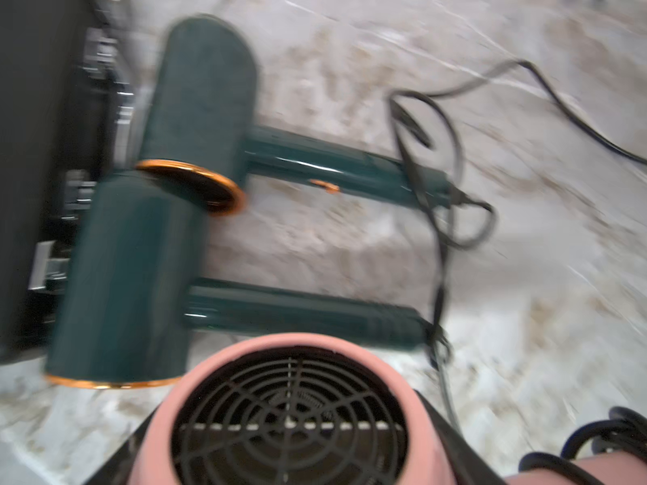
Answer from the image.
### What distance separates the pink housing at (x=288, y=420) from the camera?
6.9 cm

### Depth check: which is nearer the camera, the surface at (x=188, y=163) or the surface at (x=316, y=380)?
the surface at (x=316, y=380)

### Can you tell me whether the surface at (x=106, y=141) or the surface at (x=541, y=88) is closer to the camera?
the surface at (x=106, y=141)

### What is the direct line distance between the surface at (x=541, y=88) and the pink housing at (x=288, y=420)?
39.6 cm

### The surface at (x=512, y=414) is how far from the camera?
23.7 cm

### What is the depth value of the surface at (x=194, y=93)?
16.3 cm

